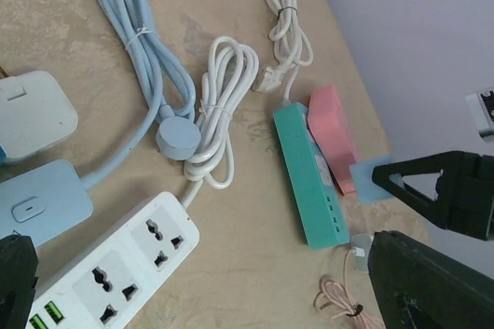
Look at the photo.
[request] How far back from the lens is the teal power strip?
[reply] Approximately 37.3 cm.
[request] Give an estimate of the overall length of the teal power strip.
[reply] Approximately 15.4 cm.
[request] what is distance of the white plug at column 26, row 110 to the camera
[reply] Approximately 25.2 cm.
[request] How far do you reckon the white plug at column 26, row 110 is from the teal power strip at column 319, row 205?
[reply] Approximately 28.8 cm.
